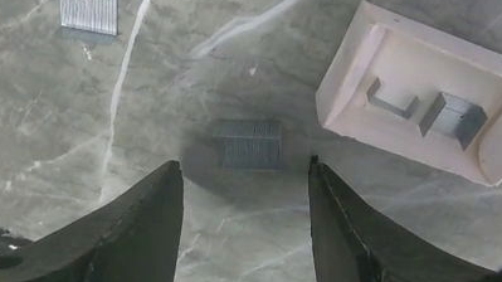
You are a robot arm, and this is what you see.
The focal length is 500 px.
**The small white box at (396, 64), left of the hand or right of it?**
right

**How far should the end effector advance along its axis to be level with the small white box at (396, 64)? Report lengths in inches.**
0.4 inches

